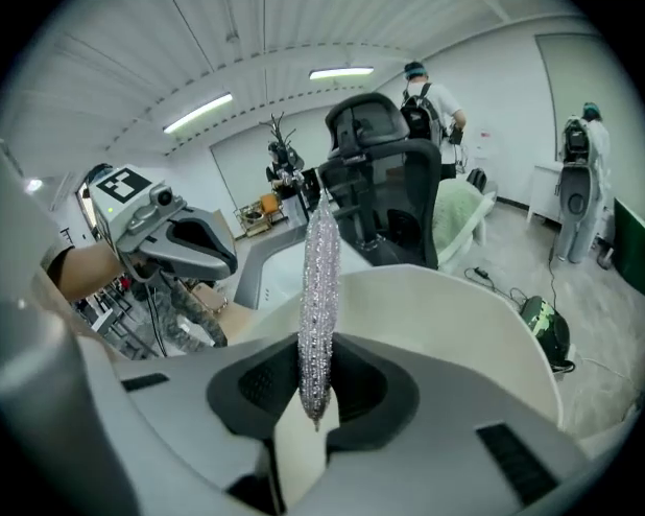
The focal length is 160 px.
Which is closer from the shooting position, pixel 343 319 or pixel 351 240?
pixel 343 319

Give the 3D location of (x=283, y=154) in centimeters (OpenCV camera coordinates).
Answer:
(-43.1, -114.9, 152.4)

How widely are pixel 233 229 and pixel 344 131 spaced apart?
167.56 inches

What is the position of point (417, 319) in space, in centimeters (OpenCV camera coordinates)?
(13.0, 8.3, 18.8)

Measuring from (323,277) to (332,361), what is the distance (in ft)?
0.183

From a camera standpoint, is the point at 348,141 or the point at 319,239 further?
the point at 348,141

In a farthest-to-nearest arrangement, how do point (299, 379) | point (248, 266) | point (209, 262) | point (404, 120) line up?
point (248, 266)
point (404, 120)
point (209, 262)
point (299, 379)

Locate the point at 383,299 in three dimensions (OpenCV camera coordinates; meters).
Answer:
(0.086, 0.058, 0.210)

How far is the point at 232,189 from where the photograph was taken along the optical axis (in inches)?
140.00

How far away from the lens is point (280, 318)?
0.203 metres

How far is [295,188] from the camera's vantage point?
1792 mm

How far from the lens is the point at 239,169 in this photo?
132.98 inches

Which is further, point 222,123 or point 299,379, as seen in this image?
point 222,123

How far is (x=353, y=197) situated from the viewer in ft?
1.274

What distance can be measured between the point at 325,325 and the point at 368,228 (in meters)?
0.381

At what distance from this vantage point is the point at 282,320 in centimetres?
20.5

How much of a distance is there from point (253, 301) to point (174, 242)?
1.027ft

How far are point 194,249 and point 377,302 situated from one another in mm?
232

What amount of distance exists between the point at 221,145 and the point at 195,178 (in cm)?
103.9

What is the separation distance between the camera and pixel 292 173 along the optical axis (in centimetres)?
165.9

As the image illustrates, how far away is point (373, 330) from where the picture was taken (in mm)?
219

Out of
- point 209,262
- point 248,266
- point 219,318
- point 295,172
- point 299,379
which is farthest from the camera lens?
point 295,172

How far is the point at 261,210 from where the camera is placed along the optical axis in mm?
3616
